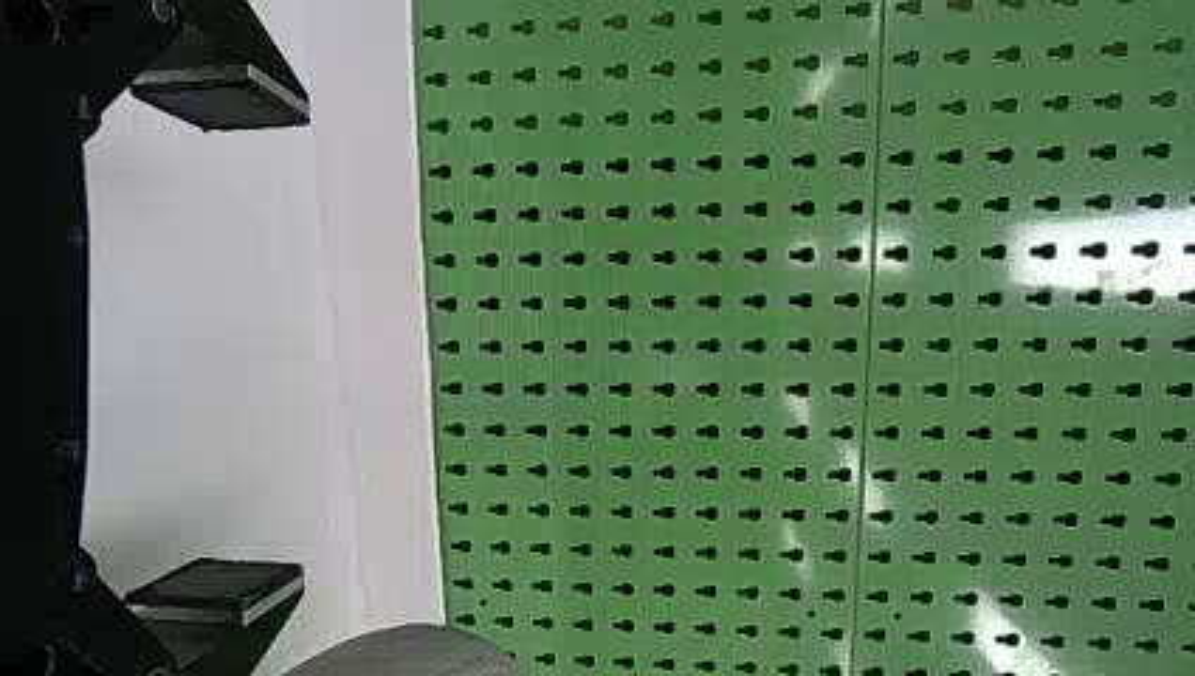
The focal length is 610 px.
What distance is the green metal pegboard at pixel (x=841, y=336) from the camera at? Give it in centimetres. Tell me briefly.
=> From the lens, the green metal pegboard at pixel (x=841, y=336) is about 66.6 cm away.
